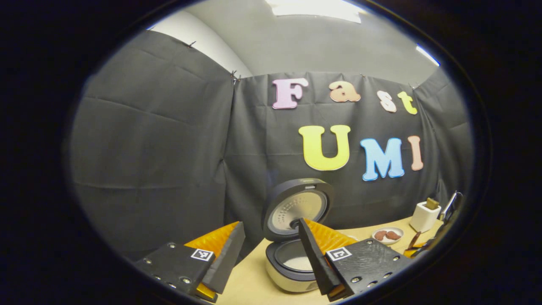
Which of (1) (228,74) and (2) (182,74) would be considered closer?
(2) (182,74)

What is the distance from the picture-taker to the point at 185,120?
2.171ft

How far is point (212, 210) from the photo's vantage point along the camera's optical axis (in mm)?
763

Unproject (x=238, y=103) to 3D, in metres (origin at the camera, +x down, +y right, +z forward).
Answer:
(-0.475, -0.278, 1.066)

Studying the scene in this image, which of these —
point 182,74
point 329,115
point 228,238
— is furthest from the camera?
point 329,115

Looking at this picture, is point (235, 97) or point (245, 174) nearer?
point (245, 174)

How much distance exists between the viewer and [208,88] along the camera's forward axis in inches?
33.11

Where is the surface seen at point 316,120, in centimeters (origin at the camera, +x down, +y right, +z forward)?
(-25.7, 31.5, 87.1)

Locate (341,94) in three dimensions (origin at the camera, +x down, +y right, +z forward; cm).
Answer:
(-51.7, 55.2, 86.4)

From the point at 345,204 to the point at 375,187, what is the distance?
0.243 m

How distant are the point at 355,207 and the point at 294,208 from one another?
580mm

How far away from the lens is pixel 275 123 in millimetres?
950

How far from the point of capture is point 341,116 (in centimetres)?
82.9

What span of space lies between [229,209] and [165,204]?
502 mm

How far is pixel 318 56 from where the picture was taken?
176.9 centimetres

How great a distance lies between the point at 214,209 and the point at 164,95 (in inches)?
33.51

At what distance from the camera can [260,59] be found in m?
2.149

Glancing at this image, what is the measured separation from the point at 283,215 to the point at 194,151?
0.644 m

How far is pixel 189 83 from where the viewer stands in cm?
65.8

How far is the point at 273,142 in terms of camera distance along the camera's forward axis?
36.27 inches

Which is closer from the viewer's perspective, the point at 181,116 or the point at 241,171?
the point at 181,116

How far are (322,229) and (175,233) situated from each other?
2.557 feet

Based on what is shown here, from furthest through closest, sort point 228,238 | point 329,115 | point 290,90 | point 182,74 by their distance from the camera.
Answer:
point 290,90
point 329,115
point 182,74
point 228,238
